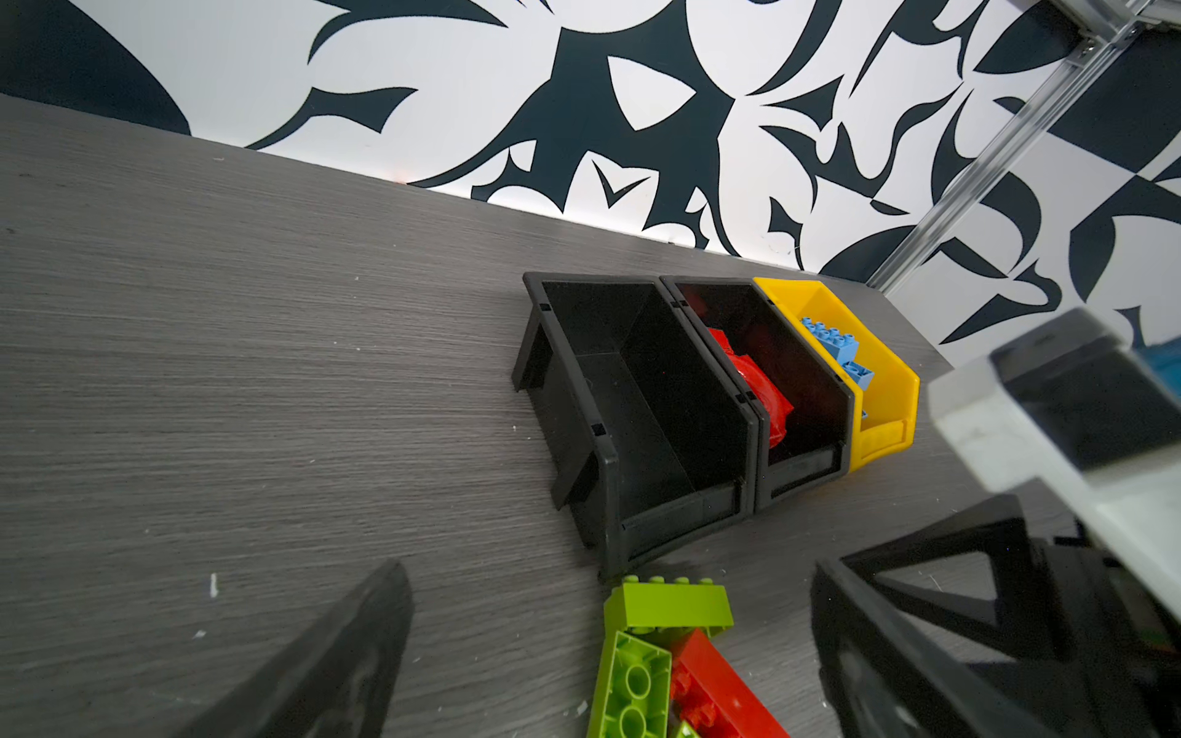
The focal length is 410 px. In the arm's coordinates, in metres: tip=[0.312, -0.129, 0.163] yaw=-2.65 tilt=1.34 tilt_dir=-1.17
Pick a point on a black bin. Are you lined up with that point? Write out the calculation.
Black bin: pixel (804, 383)
Where the gripper would land if lowered vertically: (487, 730)
Error right in the image: about 0.222 m
Error up in the image: about 0.218 m
Image right, in the arm's axes = (cos(yaw), sin(yaw)) = (cos(-2.65), sin(-2.65)) = (-0.882, -0.472)
Image up, in the arm's axes = (-sin(yaw), cos(yaw)) = (0.472, -0.882)
Move = error right * image right + error up * image up = 0.222 * (-0.882, -0.472) + 0.218 * (0.472, -0.882) = (-0.093, -0.297) m
Target = tip + move = (0.312, -0.129) + (-0.093, -0.297) = (0.219, -0.426) m
Distance to move = sqrt((-0.093)^2 + (-0.297)^2) = 0.311 m
Lined up (within 0.02 m)? 0.311 >= 0.02, so no
